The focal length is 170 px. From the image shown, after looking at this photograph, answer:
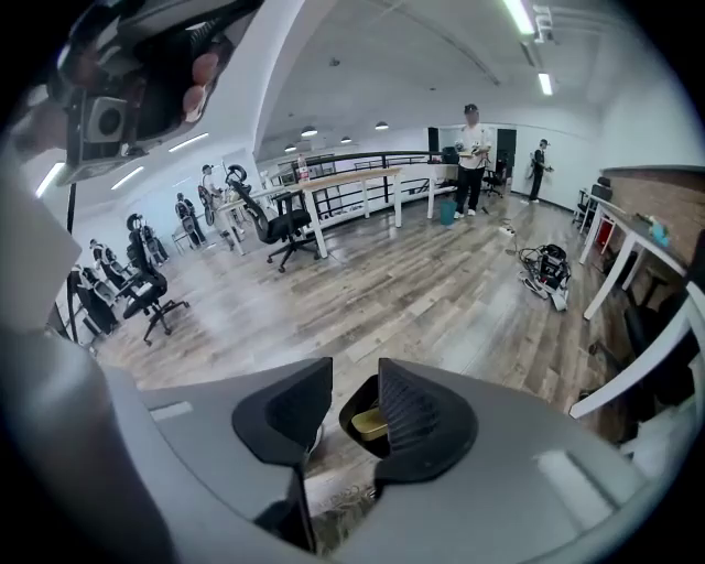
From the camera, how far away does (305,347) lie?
3.034 feet

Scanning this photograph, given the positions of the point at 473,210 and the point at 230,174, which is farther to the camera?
the point at 473,210

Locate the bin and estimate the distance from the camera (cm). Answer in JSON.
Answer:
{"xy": [350, 421], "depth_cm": 48.2}

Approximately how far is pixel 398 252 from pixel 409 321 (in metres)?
0.837

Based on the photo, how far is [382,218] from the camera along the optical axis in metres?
2.511

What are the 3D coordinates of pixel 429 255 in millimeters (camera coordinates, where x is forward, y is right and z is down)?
(1517, 718, -224)

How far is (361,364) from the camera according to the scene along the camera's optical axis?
31.64 inches

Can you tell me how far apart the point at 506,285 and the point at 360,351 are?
1.212 metres

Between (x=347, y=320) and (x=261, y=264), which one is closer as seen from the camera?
(x=347, y=320)

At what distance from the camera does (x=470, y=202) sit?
7.332ft

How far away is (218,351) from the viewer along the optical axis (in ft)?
3.061

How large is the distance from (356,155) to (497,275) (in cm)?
243.7

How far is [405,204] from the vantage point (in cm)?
305.9

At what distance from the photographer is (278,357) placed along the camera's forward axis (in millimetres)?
883

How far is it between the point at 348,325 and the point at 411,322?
0.386m

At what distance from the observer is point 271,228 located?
4.930 feet

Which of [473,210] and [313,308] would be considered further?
[473,210]

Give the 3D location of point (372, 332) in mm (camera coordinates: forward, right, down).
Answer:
(952, 109, 318)

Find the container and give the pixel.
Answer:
(372, 424)
